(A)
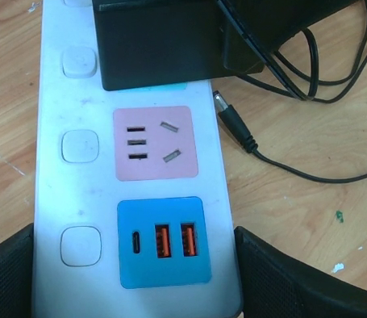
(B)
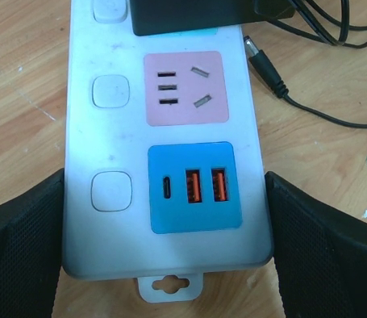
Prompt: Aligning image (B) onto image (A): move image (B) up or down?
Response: Down.

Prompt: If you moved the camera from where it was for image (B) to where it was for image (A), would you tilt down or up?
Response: Up.

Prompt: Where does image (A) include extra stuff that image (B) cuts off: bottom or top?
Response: Top.

